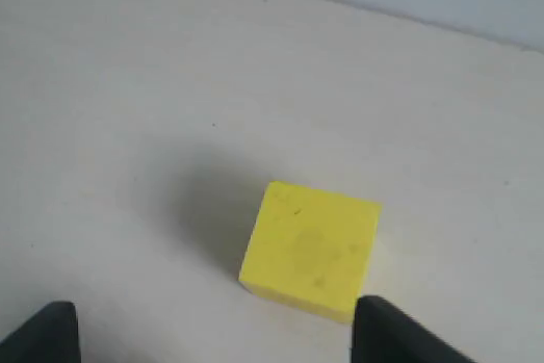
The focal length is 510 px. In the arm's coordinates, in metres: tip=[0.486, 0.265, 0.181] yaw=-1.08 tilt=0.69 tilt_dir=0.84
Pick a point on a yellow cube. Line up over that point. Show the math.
Yellow cube: pixel (311, 239)
Spot straight below the gripper: (296, 345)
Offset right in the image ≈ 0.015 m
Offset up in the image ≈ 0.053 m
Image right, in the arm's axes = (cos(yaw), sin(yaw)) = (cos(-1.08), sin(-1.08)) = (0.471, -0.882)
Image up, in the arm's axes = (-sin(yaw), cos(yaw)) = (0.882, 0.471)
Move = offset right * image right + offset up * image up = 0.015 * (0.471, -0.882) + 0.053 * (0.882, 0.471) = (0.054, 0.012) m
Target = tip + move = (0.486, 0.265) + (0.054, 0.012) = (0.540, 0.277) m
Length of the move = sqrt(0.054^2 + 0.012^2) = 0.055 m
Already lined up (within 0.02 m)? 0.055 >= 0.02, so no
